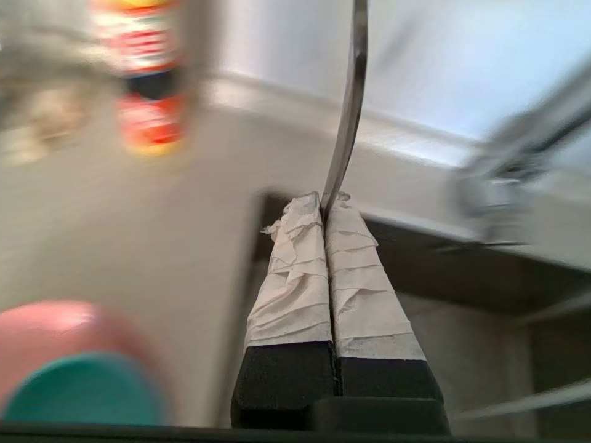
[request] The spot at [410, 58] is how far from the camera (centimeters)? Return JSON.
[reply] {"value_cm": 42.3}
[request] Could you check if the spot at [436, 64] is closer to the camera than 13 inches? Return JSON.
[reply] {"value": false}
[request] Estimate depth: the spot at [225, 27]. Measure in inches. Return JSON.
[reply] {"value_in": 16.2}
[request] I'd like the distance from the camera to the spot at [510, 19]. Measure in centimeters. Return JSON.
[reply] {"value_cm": 37.2}
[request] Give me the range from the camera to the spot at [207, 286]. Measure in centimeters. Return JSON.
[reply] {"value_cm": 40.3}
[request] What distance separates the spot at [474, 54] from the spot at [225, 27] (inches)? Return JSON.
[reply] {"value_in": 10.0}
